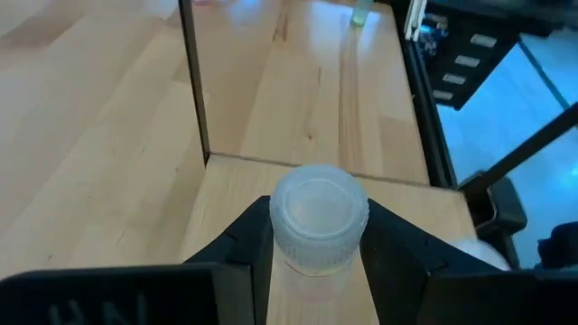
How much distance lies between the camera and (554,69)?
220.6 centimetres

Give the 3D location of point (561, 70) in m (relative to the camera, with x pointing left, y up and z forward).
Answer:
(-2.062, 0.723, 2.215)

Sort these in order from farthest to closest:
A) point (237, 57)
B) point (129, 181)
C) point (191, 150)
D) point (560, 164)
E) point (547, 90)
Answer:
point (547, 90) > point (560, 164) > point (237, 57) > point (191, 150) > point (129, 181)

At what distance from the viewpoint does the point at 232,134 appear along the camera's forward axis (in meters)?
0.29

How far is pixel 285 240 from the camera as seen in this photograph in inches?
3.52

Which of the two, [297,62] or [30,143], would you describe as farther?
[297,62]

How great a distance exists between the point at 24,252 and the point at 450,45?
0.67m

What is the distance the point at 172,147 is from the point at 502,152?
5.814ft

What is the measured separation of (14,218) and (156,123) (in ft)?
0.42

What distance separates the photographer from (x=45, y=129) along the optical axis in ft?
0.85

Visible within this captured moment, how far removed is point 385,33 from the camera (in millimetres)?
463

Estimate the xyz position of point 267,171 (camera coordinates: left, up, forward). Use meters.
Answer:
(0.018, -0.004, 0.215)

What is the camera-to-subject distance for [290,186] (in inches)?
3.81

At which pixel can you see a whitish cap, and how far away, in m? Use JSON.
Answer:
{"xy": [318, 217], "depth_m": 0.090}

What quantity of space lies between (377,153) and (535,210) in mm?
1494

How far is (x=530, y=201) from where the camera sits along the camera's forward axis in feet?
4.50

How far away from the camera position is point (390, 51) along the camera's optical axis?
1.421 feet

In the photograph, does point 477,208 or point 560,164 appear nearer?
point 477,208
